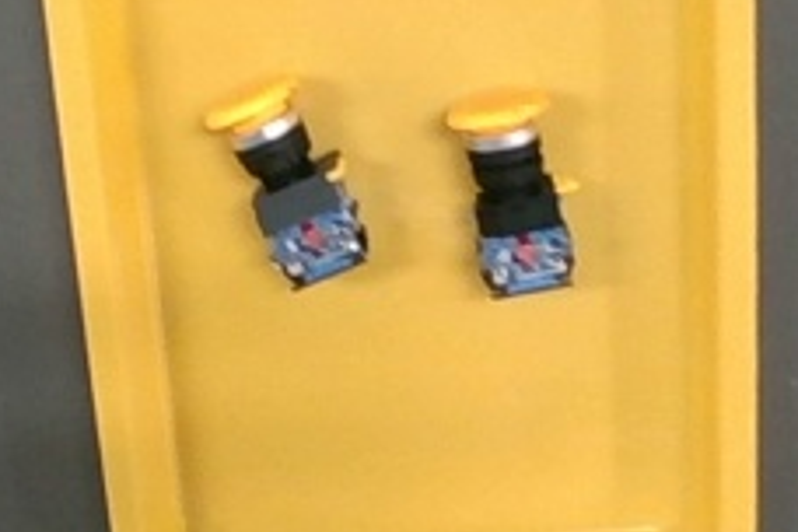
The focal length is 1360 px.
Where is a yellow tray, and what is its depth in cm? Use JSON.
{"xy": [386, 442], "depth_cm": 57.7}
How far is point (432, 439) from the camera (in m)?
0.575
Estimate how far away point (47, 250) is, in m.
0.569
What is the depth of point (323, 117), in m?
0.545
